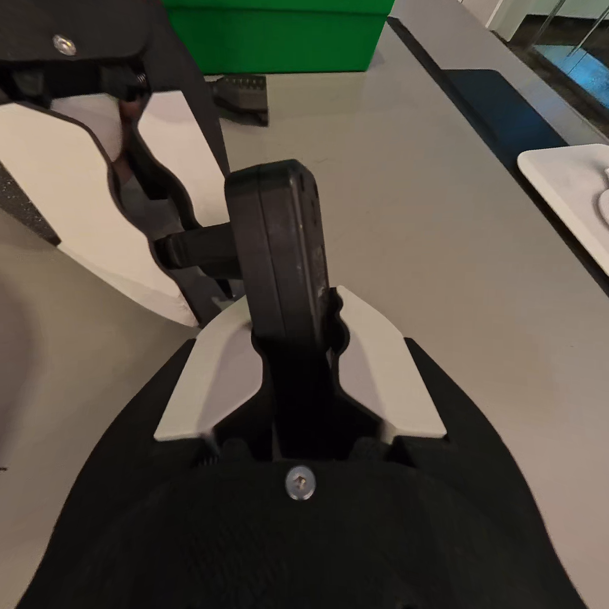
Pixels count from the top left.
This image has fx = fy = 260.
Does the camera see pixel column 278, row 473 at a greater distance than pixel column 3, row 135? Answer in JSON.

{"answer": false}

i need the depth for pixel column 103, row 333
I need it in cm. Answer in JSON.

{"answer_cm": 15.2}

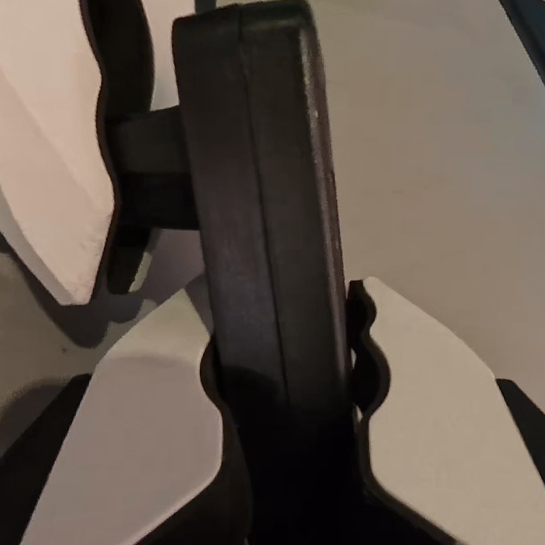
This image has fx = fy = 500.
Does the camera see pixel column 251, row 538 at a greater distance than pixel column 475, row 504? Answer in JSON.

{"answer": true}

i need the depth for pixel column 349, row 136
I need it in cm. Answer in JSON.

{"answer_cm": 25.2}

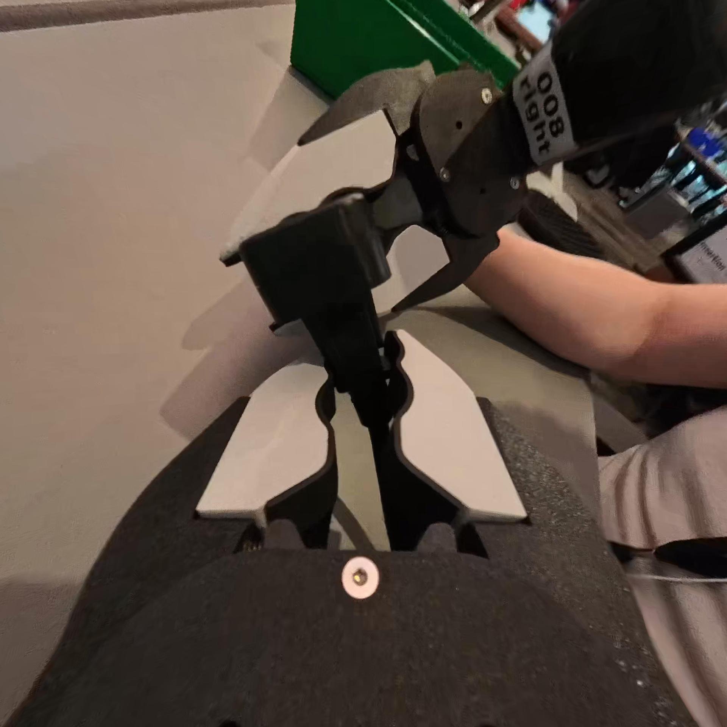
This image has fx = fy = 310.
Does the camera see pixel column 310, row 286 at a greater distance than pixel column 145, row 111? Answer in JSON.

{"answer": false}

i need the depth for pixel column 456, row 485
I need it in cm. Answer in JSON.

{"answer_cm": 6.8}

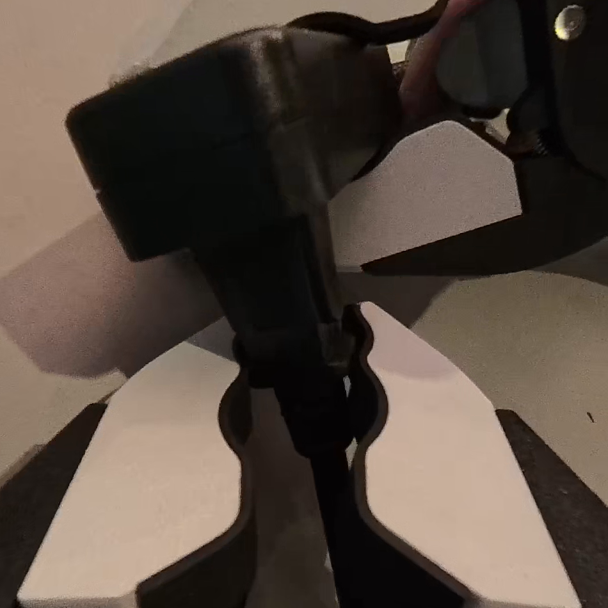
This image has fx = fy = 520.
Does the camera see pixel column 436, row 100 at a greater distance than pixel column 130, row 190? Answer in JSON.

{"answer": true}

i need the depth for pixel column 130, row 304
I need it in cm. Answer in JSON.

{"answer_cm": 14.4}

